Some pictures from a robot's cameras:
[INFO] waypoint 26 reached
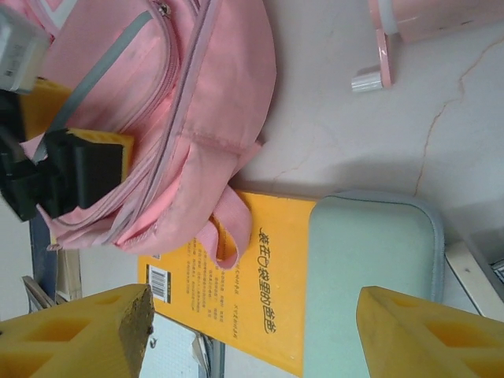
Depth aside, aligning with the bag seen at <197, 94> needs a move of 1.5in to the left and 1.5in up.
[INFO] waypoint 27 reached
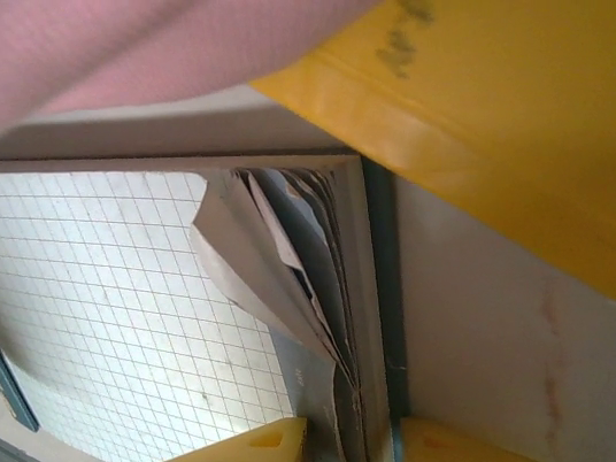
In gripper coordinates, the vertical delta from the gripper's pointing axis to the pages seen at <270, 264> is 1.6in up.
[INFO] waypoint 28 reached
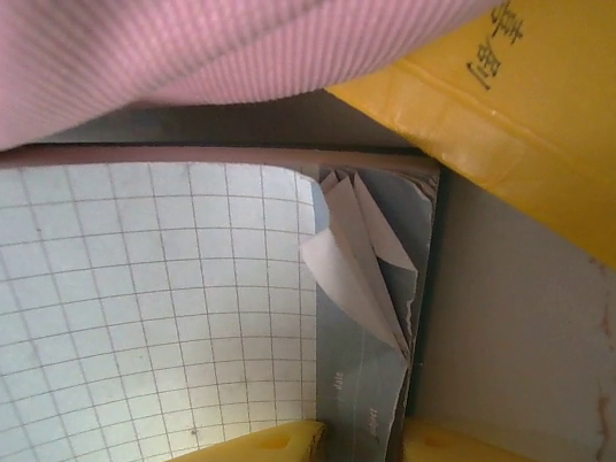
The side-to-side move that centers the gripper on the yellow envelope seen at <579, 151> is 1.0in to the right.
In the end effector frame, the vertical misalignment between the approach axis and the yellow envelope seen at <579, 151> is 2.4in up.
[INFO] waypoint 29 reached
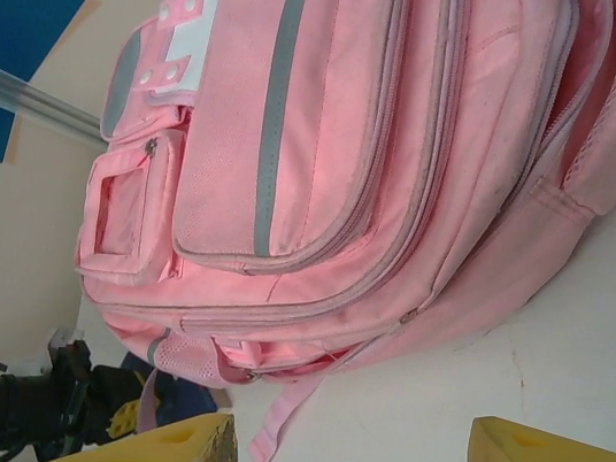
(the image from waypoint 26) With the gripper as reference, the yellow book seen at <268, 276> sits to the right.
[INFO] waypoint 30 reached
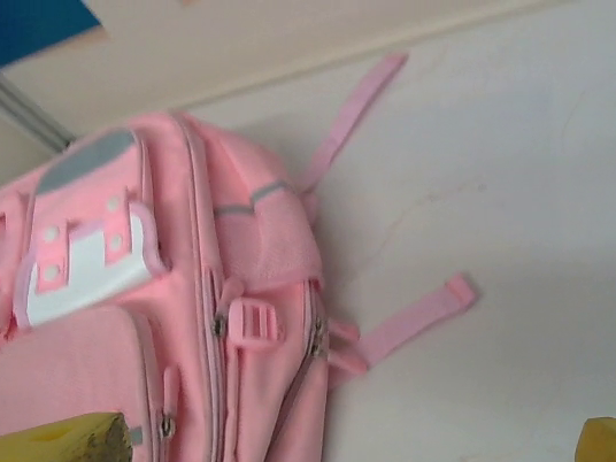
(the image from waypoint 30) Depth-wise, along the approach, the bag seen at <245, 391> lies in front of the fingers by 5.7in.
